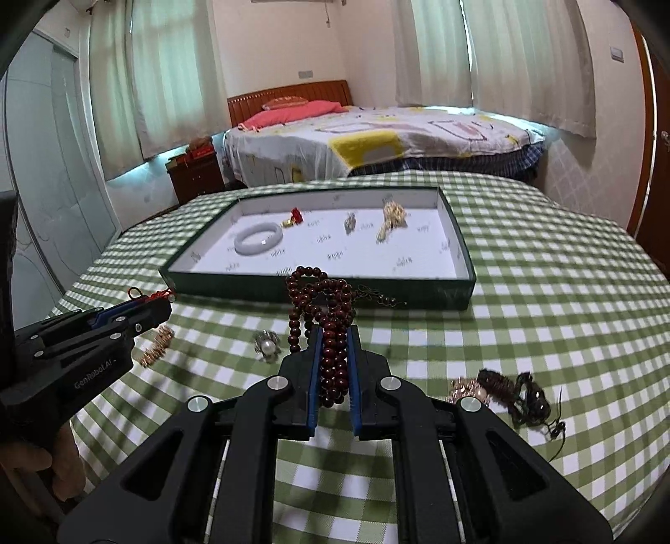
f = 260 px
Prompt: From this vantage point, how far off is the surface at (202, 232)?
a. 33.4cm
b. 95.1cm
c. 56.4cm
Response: a

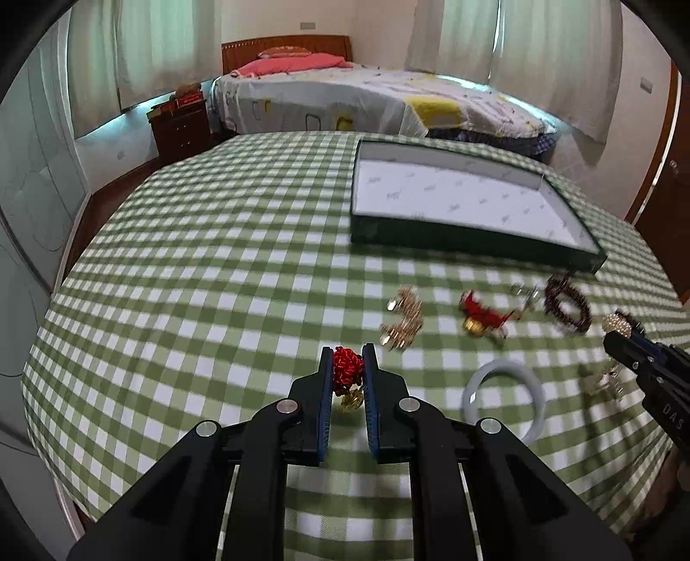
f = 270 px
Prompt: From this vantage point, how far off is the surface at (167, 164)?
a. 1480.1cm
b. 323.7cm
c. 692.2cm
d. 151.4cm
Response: d

